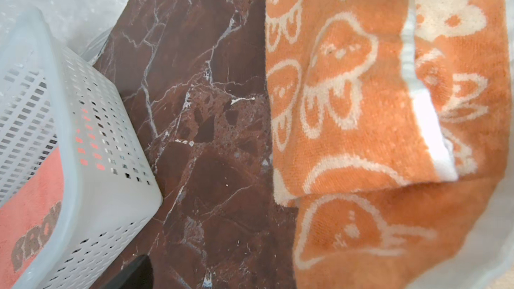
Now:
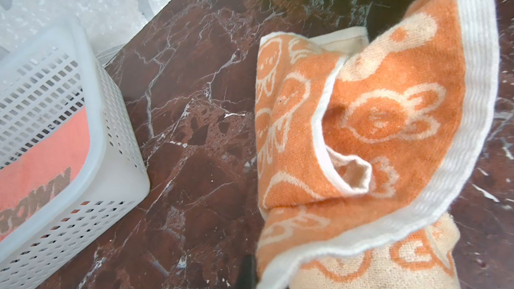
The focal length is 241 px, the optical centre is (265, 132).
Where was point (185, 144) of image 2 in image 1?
[192, 142]
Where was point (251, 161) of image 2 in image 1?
[270, 158]
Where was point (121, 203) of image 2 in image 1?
[131, 224]
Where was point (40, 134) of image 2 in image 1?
[48, 145]
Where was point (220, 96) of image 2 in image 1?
[223, 78]
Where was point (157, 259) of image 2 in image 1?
[182, 277]
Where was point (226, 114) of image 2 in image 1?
[232, 100]
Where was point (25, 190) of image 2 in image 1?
[46, 206]
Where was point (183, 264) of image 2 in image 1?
[209, 282]
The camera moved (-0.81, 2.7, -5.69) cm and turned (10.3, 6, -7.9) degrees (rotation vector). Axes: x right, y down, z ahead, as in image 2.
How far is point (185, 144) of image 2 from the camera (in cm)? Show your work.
In image 1: (192, 142)
Lens distortion: small
Without the rotation = (192, 142) rotated by (-10.3, -6, 7.9) degrees = (158, 175)
Shift in y = 175 - 144 = 31 px
Pixels from centre = 175 - 132 = 43 px
Depth = (focal length × move down - pixels from centre × move ahead) / shift = (241 × 2.7 - 43 × (-5.69)) / 31 = (650.7 - (-244.67)) / 31 = 895.37 / 31 = 28.9 cm
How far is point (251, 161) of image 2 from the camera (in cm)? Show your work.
In image 1: (270, 158)
Lens distortion: small
Without the rotation = (270, 158) rotated by (-10.3, -6, 7.9) degrees = (238, 202)
Shift in y = 202 - 161 = 41 px
Pixels from centre = 202 - 132 = 70 px
Depth = (focal length × move down - pixels from centre × move ahead) / shift = (241 × 2.7 - 70 × (-5.69)) / 41 = (650.7 - (-398.3)) / 41 = 1049 / 41 = 25.6 cm
